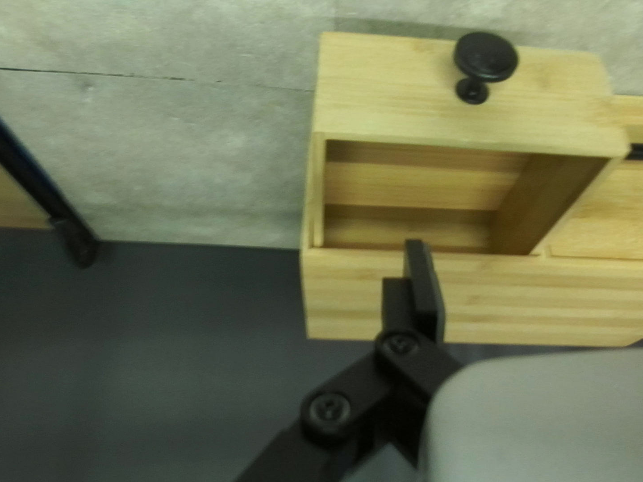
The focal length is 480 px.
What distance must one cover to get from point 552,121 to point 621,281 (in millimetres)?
202

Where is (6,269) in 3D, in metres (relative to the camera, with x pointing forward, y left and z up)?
(0.691, 0.428, -0.039)

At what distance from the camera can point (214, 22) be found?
36.0 centimetres

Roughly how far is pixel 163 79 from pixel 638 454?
16.79 inches

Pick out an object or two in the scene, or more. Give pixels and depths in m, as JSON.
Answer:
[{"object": "drawer", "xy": [413, 178], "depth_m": 0.360}, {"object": "round black knob", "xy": [485, 58], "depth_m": 0.216}]

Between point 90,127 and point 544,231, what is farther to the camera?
point 90,127

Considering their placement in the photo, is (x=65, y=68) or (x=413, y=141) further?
(x=65, y=68)

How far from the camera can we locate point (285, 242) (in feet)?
2.207

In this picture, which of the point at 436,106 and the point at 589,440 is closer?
the point at 589,440

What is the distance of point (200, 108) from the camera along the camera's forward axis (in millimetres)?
443

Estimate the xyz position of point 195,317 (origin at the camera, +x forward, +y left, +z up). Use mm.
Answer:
(669, 171, -105)

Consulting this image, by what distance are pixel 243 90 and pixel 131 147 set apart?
0.153 meters

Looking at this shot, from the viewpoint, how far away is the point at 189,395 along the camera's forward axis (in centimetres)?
63.1

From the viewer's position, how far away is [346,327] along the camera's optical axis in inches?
18.02

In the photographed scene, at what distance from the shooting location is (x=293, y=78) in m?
0.401

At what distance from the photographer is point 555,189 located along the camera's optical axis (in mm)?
291

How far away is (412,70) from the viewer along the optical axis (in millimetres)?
247

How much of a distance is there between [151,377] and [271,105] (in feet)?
1.322
